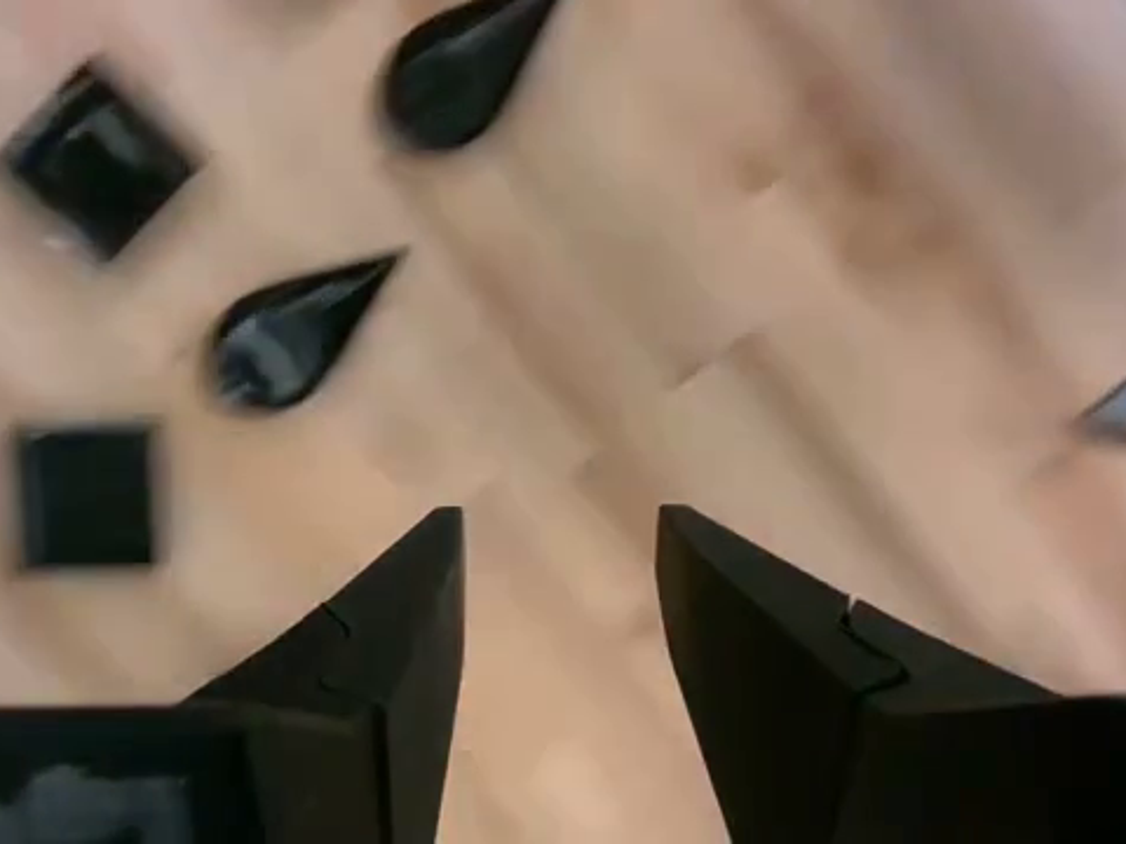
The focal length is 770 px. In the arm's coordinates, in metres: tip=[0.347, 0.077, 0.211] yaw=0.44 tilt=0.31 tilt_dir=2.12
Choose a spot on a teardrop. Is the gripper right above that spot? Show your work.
Teardrop: at (303, 327)
Going straight down, the gripper lands at: (549, 432)
Gap right in the picture ≈ -0.101 m
Gap up in the picture ≈ 0.044 m
Picture right, in the arm's axes = (cos(yaw), sin(yaw)) = (cos(0.44), sin(0.44)) = (0.905, 0.426)
Picture up, in the arm's axes = (-sin(yaw), cos(yaw)) = (-0.426, 0.905)
Move = gap right × picture right + gap up × picture up = -0.101 × (0.905, 0.426) + 0.044 × (-0.426, 0.905) = (-0.110, -0.003) m
Target = tip + move = (0.347, 0.077) + (-0.110, -0.003) = (0.237, 0.074) m
Length of the move = √((-0.110)² + (-0.003)²) = 0.110 m
Lined up (within 0.02 m)? 0.110 ≥ 0.02, so no
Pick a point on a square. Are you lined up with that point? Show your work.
Square: at (87, 495)
Going straight down, the gripper lands at: (549, 432)
Gap right in the picture ≈ -0.194 m
Gap up in the picture ≈ -0.026 m
Picture right, in the arm's axes = (cos(yaw), sin(yaw)) = (cos(0.44), sin(0.44)) = (0.905, 0.426)
Picture up, in the arm's axes = (-sin(yaw), cos(yaw)) = (-0.426, 0.905)
Move = gap right × picture right + gap up × picture up = -0.194 × (0.905, 0.426) + (-0.026) × (-0.426, 0.905) = (-0.164, -0.106) m
Target = tip + move = (0.347, 0.077) + (-0.164, -0.106) = (0.183, -0.029) m
Length of the move = √((-0.164)² + (-0.106)²) = 0.195 m
Lined up (within 0.02 m)? 0.195 ≥ 0.02, so no
